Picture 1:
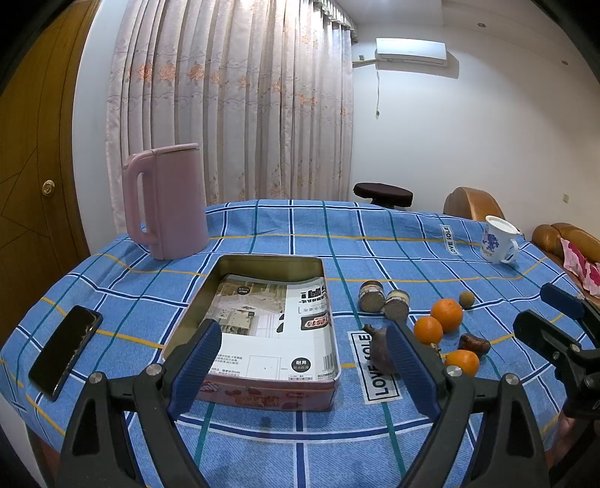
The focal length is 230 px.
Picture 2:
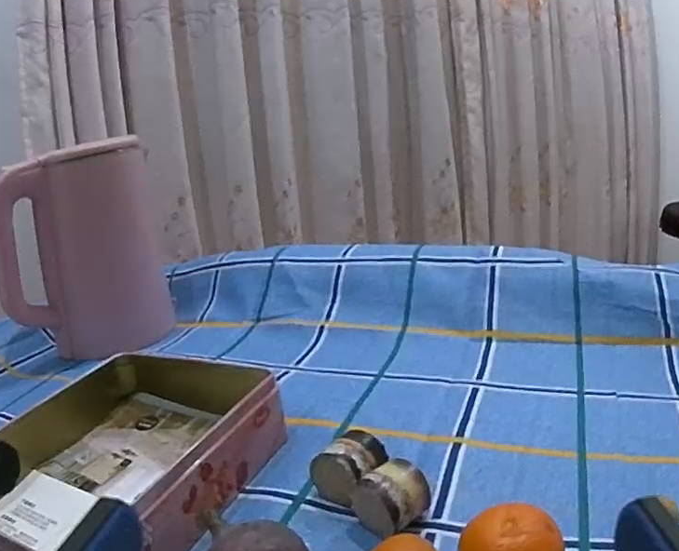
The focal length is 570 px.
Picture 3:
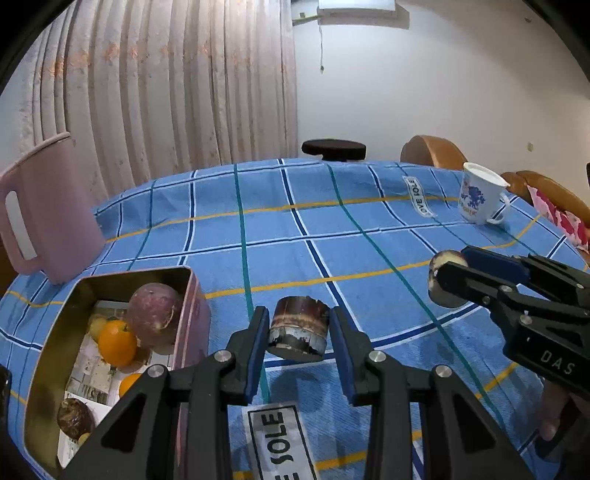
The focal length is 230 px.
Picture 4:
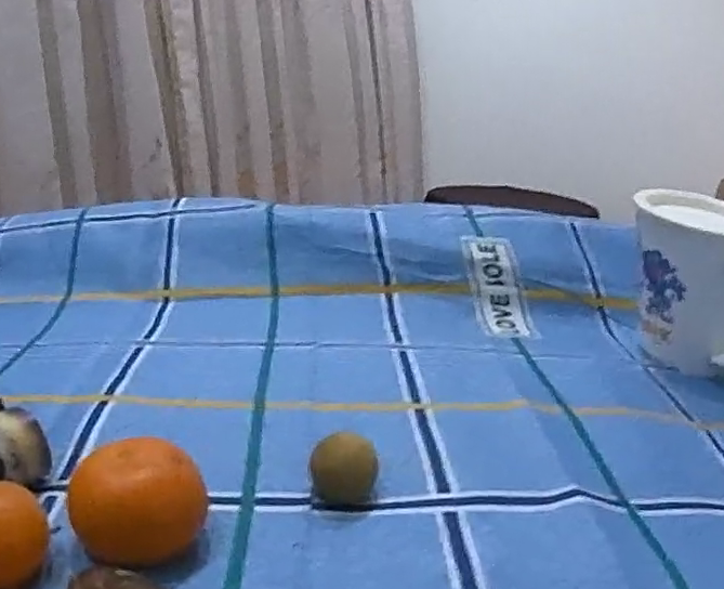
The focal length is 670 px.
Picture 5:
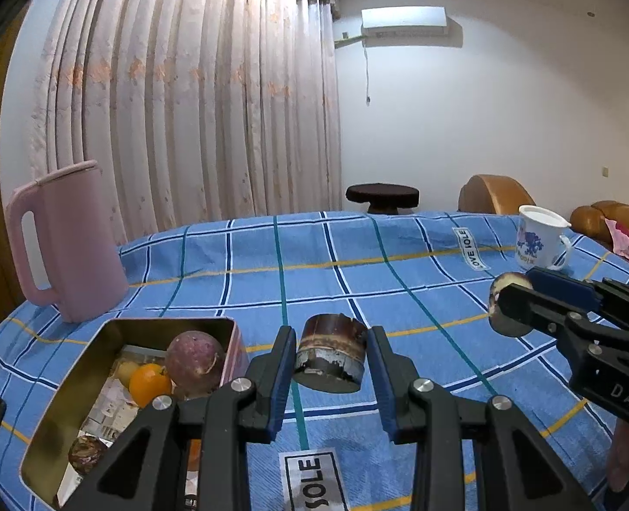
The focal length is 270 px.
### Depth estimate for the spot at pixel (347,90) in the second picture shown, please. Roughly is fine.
The depth is 1421 mm.

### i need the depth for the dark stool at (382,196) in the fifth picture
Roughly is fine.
The depth is 2016 mm.

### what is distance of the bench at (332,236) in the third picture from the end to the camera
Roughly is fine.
I'd estimate 286 mm.

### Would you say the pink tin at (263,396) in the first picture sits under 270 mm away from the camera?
Yes.

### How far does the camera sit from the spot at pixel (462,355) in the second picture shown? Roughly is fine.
462 mm.

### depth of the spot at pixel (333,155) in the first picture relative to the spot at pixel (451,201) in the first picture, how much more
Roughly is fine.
Around 467 mm deeper.

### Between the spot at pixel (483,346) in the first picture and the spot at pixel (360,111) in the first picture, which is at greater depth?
The spot at pixel (360,111) in the first picture, by depth.

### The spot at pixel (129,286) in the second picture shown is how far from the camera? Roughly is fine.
About 557 mm from the camera.

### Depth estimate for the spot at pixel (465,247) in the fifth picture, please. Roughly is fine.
It's roughly 402 mm from the lens.

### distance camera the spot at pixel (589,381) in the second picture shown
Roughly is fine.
Somewhere near 394 mm.

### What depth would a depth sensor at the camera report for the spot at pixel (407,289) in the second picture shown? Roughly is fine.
I'd estimate 540 mm.

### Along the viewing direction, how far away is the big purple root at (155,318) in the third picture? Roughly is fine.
133 mm or so.

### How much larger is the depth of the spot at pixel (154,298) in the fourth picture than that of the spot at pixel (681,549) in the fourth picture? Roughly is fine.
by 247 mm

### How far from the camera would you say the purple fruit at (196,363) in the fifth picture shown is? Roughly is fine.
About 169 mm.

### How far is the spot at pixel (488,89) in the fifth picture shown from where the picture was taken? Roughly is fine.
Estimated at 1713 mm.

